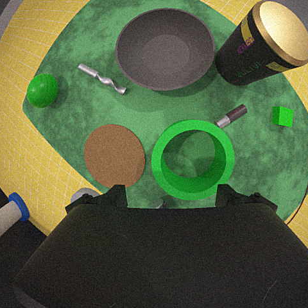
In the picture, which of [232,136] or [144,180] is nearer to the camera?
[232,136]

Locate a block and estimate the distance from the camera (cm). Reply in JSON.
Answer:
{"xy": [282, 116], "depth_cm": 15.6}

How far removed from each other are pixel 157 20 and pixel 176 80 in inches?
3.83

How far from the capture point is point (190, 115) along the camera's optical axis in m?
0.194

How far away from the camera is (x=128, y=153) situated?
0.702 feet

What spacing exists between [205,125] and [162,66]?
0.337 feet

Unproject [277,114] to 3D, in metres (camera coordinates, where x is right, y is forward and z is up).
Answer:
(0.183, 0.162, 0.061)

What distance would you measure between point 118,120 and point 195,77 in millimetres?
120

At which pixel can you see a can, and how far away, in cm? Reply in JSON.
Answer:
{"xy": [264, 45], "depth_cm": 6.6}

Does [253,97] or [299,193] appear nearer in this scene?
[253,97]

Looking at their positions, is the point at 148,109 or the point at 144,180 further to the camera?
the point at 144,180

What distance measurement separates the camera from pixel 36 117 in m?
0.225

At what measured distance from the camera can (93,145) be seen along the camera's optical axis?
218 mm

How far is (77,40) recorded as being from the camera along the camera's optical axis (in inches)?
7.13

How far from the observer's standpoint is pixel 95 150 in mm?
220

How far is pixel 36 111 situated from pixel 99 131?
15.9cm

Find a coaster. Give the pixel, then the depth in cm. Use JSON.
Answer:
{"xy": [114, 156], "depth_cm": 21.8}

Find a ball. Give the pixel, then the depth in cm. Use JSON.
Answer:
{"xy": [42, 90], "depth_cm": 16.3}

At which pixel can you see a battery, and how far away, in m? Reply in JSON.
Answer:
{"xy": [231, 116], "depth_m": 0.174}

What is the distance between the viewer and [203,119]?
0.193 meters

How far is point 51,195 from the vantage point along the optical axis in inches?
10.46

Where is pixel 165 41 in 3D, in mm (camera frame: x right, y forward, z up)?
(10, 168, 158)

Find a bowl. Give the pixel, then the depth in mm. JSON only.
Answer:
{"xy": [165, 49], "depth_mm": 171}
